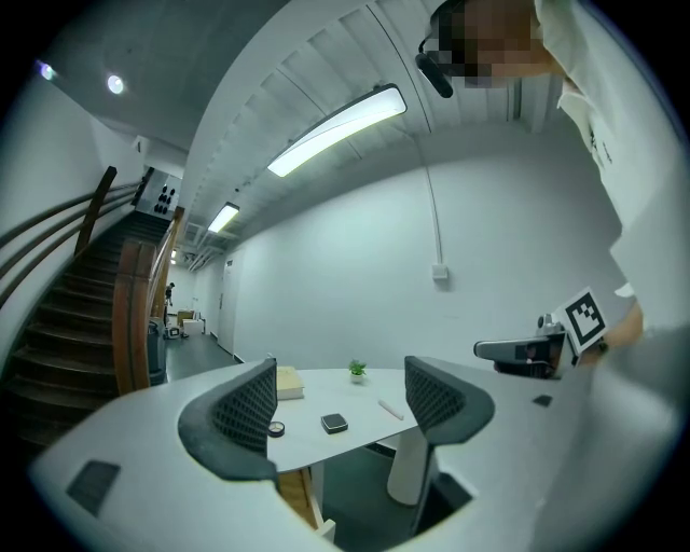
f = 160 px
1. Would you say point (441, 204) lies more than 2 m from where the camera is?
Options: Yes | No
No
2. How far is point (298, 360) to point (441, 204)?
Options: 1.80 m | 0.96 m
1.80 m
3. I'm trying to figure out if point (455, 264) or point (207, 175) is closer to the camera. Which?
Options: point (455, 264) | point (207, 175)
point (455, 264)
4. Give me the depth of point (367, 178).
Options: 4.83 m | 1.37 m | 9.06 m | 2.58 m
1.37 m
5. Which is further into the scene, point (272, 342) or point (298, 360)?
Options: point (272, 342) | point (298, 360)
point (272, 342)
6. Is point (315, 232) nearer than 0.8 m to the camera or not?
Options: No | Yes
No
7. Give me the direct distance from point (315, 232) to point (272, 342).
Options: 0.73 m | 1.36 m | 2.52 m | 0.39 m
1.36 m
8. Checking: how far is point (207, 175) from point (367, 178)?
Options: 7.10 m | 13.13 m | 2.07 m | 3.84 m
2.07 m
